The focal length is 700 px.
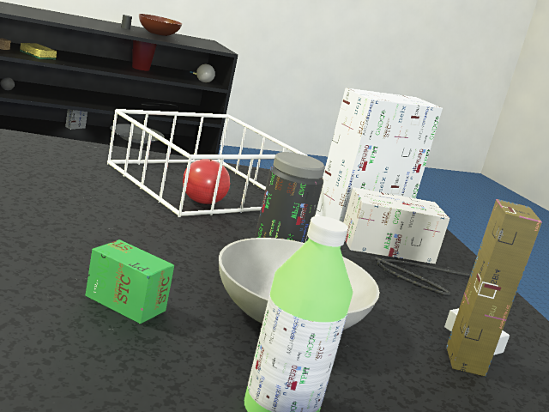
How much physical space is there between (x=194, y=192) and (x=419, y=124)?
0.36 m

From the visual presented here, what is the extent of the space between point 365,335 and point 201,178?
367mm

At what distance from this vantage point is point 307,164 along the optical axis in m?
0.88

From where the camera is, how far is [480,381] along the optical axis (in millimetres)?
723

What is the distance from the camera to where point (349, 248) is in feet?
3.28

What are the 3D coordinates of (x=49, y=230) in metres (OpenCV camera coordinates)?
(-0.267, 0.029, 0.843)

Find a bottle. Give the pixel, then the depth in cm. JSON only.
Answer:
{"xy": [302, 324], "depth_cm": 54.5}

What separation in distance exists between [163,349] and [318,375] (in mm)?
164

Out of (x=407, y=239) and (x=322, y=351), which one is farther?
(x=407, y=239)

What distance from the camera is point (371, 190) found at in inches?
40.85

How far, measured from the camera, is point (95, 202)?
0.96 meters

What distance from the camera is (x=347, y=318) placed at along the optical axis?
2.269 feet

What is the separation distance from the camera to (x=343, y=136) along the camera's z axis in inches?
41.57

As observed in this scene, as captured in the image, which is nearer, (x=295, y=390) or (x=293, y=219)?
(x=295, y=390)

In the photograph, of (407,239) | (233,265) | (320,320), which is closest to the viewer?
(320,320)

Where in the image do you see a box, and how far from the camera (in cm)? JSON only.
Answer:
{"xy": [492, 286], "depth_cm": 70.2}

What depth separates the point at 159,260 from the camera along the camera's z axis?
27.75 inches

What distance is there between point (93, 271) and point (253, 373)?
21.4cm

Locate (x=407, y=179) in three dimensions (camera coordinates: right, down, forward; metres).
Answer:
(0.211, -0.042, 1.108)

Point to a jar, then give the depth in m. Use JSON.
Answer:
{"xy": [290, 196], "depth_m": 0.875}
